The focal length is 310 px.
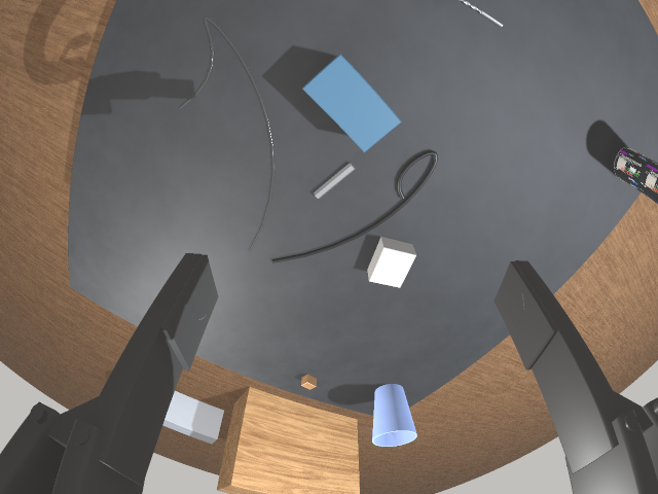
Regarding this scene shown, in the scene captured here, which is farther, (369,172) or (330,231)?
(330,231)

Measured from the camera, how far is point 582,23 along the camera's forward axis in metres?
0.22

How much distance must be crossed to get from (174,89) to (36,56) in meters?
1.29

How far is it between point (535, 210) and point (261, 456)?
1.77 meters

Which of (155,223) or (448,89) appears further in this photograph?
(155,223)

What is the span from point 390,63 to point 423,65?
3.6 centimetres

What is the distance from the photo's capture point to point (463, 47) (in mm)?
263

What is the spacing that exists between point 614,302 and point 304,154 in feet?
7.33

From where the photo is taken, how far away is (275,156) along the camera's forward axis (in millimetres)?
340

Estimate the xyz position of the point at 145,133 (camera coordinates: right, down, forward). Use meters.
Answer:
(-0.228, -0.141, 0.318)

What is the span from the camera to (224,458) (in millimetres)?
1529

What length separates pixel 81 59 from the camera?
746 mm

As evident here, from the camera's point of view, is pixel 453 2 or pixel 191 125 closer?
pixel 453 2

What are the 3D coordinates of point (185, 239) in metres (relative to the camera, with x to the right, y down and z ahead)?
(-0.202, -0.011, 0.403)

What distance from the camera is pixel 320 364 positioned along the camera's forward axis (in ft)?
1.80

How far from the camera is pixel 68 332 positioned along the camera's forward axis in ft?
5.38

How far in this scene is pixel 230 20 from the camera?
0.25 metres
